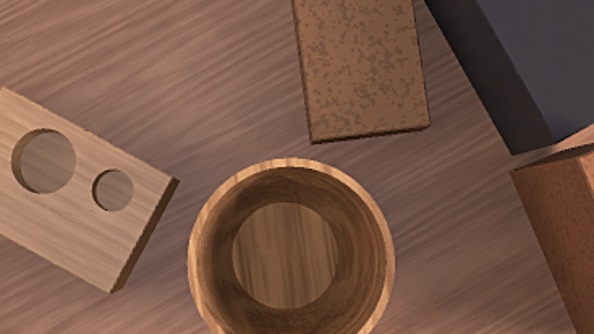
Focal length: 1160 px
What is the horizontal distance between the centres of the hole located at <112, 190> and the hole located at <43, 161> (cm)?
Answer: 2.9 centimetres
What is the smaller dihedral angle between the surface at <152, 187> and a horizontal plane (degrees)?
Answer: 1°
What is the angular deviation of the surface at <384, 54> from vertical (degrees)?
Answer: 90°
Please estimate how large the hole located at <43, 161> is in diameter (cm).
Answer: 2.6 centimetres
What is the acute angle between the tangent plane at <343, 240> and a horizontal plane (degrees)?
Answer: 74°
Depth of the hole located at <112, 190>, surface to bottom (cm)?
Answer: 1.2 centimetres
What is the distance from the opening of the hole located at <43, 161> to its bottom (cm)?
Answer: 1.8 centimetres
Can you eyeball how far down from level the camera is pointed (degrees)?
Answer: 87°
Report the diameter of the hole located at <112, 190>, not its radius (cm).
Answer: 1.6 centimetres
